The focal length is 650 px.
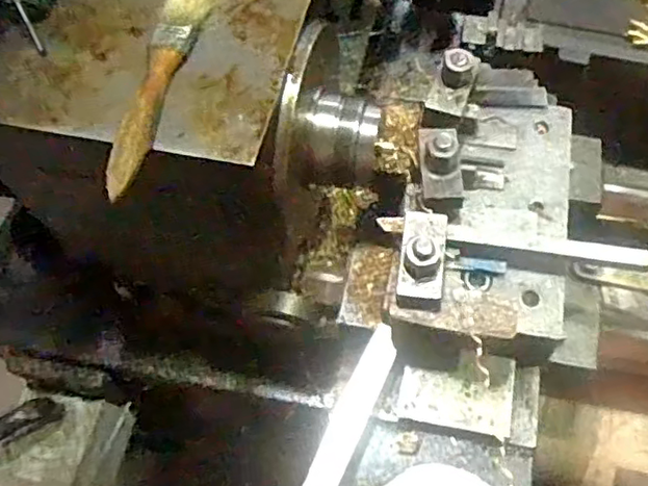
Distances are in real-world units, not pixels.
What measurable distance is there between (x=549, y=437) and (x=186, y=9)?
17.03 inches

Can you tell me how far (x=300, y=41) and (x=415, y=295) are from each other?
0.532 feet

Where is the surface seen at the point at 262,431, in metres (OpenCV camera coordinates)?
(-0.111, 0.353, 1.287)

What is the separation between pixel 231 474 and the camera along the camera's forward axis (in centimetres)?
125.1

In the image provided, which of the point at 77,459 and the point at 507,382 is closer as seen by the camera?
the point at 507,382

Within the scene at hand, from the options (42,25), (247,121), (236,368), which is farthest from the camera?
(236,368)

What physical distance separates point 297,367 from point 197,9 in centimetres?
32.8

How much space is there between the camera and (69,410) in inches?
25.89

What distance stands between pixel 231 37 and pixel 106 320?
0.363 meters

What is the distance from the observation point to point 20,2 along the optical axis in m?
0.378

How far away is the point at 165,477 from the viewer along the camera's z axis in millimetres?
1193

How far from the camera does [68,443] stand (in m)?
0.656

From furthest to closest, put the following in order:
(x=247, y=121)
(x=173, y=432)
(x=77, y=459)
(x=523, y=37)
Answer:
(x=173, y=432)
(x=77, y=459)
(x=523, y=37)
(x=247, y=121)

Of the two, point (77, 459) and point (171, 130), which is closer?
point (171, 130)

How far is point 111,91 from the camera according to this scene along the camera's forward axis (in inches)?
14.13

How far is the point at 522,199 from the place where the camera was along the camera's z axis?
0.432 metres

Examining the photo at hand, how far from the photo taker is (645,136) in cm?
67.1

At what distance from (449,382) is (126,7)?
306 millimetres

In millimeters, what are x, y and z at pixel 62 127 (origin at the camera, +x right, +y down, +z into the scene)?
(-135, -61, 350)

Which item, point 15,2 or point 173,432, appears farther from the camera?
point 173,432

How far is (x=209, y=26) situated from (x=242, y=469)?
1.038 m

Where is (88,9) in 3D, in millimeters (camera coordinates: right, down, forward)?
(-139, -139, 392)

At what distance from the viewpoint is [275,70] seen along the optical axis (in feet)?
1.196
